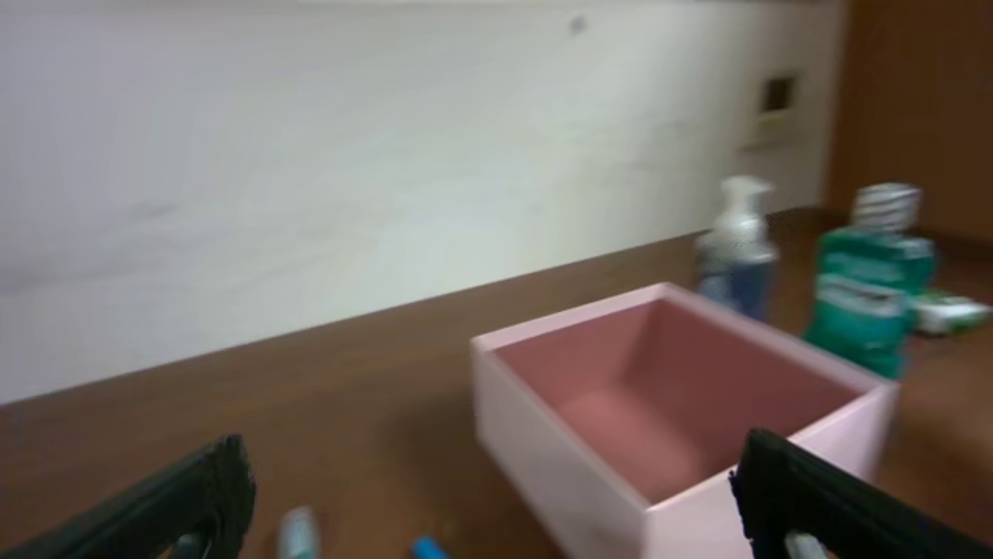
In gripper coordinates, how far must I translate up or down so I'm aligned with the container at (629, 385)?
Down 22.3 centimetres
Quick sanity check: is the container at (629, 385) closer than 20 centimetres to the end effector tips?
No
